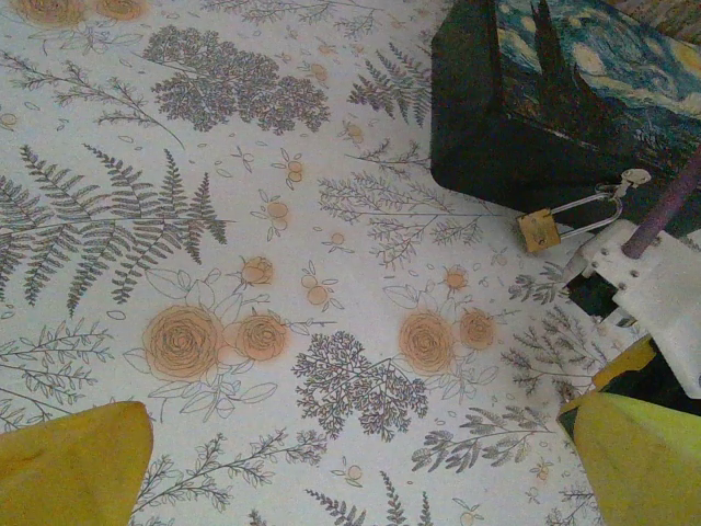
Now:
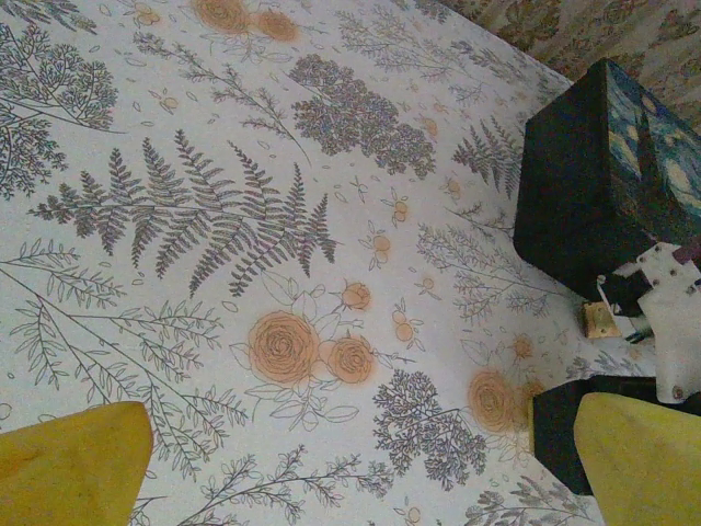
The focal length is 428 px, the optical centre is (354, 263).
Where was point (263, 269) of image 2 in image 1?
[147, 268]
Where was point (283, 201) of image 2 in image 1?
[158, 192]
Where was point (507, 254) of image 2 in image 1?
[426, 187]
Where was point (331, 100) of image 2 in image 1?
[196, 71]
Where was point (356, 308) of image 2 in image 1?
[259, 283]
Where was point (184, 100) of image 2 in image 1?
[24, 112]
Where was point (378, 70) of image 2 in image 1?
[247, 25]
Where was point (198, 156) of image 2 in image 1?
[52, 168]
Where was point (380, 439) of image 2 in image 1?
[306, 408]
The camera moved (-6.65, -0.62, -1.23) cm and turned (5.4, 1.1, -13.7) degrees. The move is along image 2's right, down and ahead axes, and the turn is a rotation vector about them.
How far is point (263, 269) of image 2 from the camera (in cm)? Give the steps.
In image 1: (147, 268)
Lens distortion: small
Without the rotation = (147, 268) rotated by (-5.4, -1.1, 13.7) degrees = (137, 258)
Shift in x = 137 - 263 = -126 px
Pixels from centre = 137 - 354 = -217 px
Depth = (focal length × move right - pixels from centre × move ahead) / shift = (428 × (-6.65) - (-217) × (-1.23)) / (-126) = (-2846.2 - 266.91) / (-126) = -3113.11 / (-126) = 24.7 cm
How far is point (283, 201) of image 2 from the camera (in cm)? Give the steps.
In image 1: (158, 192)
Lens distortion: small
Without the rotation = (158, 192) rotated by (-5.4, -1.1, 13.7) degrees = (169, 187)
Shift in x = 169 - 283 = -114 px
Pixels from centre = 169 - 354 = -185 px
Depth = (focal length × move right - pixels from centre × move ahead) / shift = (428 × (-6.65) - (-185) × (-1.23)) / (-114) = (-2846.2 - 227.55) / (-114) = -3073.75 / (-114) = 27.0 cm
